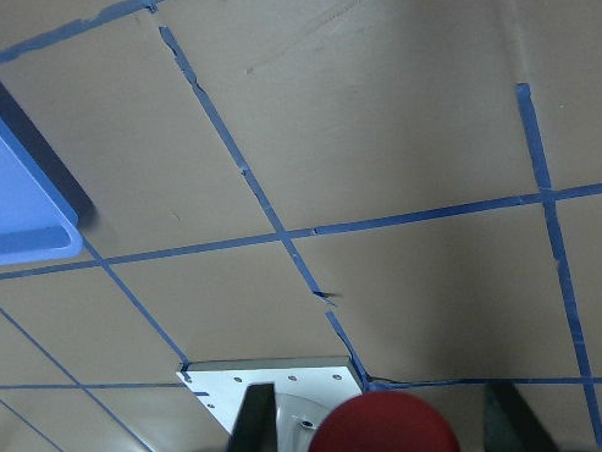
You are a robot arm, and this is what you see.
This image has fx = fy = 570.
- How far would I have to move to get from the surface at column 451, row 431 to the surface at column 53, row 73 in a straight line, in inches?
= 18
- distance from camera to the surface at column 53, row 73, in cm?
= 49
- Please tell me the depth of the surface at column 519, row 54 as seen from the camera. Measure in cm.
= 37
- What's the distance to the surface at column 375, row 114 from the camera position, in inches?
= 17
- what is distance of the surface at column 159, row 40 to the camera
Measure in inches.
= 17
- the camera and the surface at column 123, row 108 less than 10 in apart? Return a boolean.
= false
